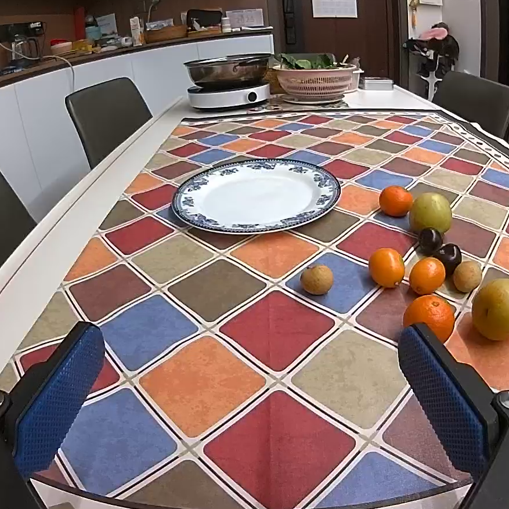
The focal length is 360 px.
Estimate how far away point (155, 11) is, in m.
2.05
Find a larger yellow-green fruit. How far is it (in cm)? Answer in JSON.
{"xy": [502, 302], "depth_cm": 20.6}
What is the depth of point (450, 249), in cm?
29.2
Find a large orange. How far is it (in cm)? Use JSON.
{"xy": [428, 310], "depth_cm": 22.4}
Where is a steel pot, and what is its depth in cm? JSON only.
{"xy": [227, 71], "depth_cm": 92.4}
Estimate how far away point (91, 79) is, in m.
1.47
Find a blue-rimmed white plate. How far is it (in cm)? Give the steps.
Location: (253, 194)
Opposite edges: (172, 203), (340, 188)
Span in pixels = √((340 - 172)² + (203 - 188)²) = 169 px
True span ≈ 21.6 cm
Depth = focal length × true span / span in pixels = 360 × 21.6 / 169 = 46.0 cm
